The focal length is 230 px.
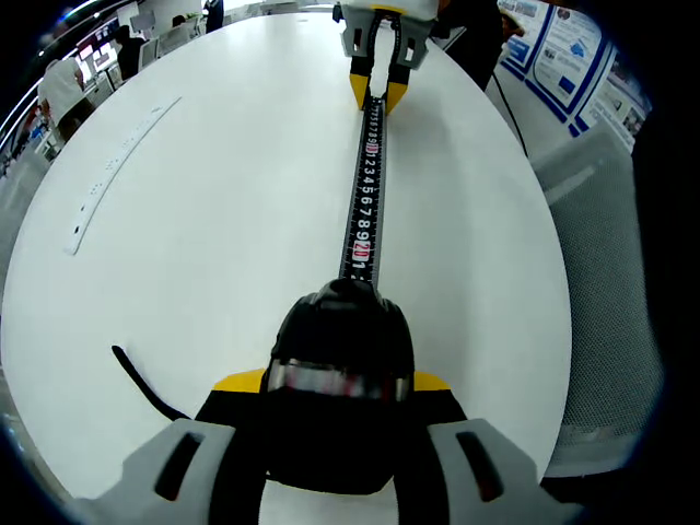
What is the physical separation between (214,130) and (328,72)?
0.217m

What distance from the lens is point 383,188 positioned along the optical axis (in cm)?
16.8

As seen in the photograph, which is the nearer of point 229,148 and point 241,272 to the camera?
point 241,272

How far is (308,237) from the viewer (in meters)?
0.161

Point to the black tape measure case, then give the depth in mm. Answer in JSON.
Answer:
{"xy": [341, 383], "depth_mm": 58}

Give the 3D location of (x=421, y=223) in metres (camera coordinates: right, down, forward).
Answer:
(0.066, -0.035, 0.175)

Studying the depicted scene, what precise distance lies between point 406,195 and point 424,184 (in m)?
0.027

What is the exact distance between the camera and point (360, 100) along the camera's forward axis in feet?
0.676

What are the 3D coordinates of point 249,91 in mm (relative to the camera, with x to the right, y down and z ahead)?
(-128, -253, 241)

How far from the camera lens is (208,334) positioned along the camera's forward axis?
0.130 meters

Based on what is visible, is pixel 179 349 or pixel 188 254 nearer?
pixel 179 349

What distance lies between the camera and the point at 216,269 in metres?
0.147

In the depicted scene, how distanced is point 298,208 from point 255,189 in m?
0.042

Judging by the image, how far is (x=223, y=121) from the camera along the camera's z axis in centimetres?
21.0

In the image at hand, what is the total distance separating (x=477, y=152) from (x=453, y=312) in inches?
8.43

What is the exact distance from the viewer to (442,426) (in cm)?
5.5

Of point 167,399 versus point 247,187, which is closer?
point 167,399

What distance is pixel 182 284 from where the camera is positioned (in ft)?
0.459
